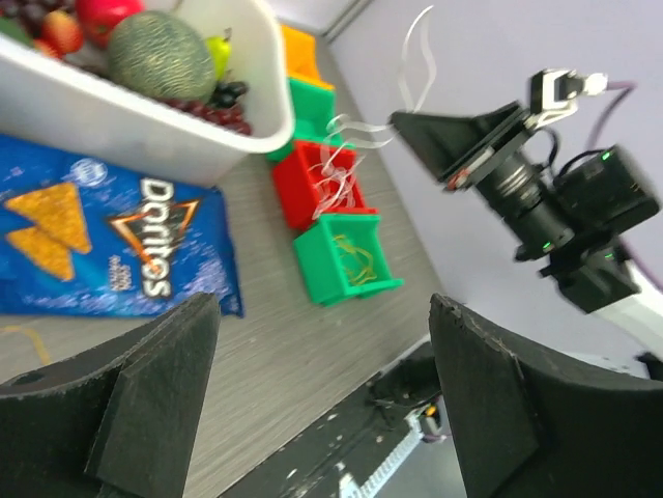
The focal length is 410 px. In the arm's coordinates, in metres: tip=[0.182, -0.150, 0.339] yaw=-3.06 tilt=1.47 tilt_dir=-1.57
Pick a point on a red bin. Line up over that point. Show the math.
Red bin: pixel (312, 202)
Going straight down, the gripper lands at: (80, 420)
Offset right in the image ≈ 0.192 m
Offset up in the image ≈ 0.301 m
Image right, in the arm's axes = (cos(yaw), sin(yaw)) = (cos(-3.06), sin(-3.06)) = (-0.997, -0.082)
Image up, in the arm's axes = (-sin(yaw), cos(yaw)) = (0.082, -0.997)
Move = offset right × image right + offset up × image up = 0.192 × (-0.997, -0.082) + 0.301 × (0.082, -0.997) = (-0.167, -0.316) m
Goal = tip + move = (0.182, -0.150) + (-0.167, -0.316) = (0.015, -0.466) m
Distance to move = √((-0.167)² + (-0.316)²) = 0.357 m
Lined up before moving (within 0.02 m)? 0.357 ≥ 0.02, so no
